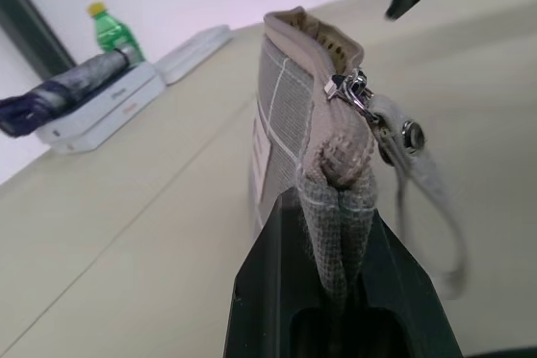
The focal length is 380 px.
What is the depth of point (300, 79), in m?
0.124
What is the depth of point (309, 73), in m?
0.117
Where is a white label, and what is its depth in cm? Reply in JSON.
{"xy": [261, 146], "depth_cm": 15.9}
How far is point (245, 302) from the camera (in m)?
0.061
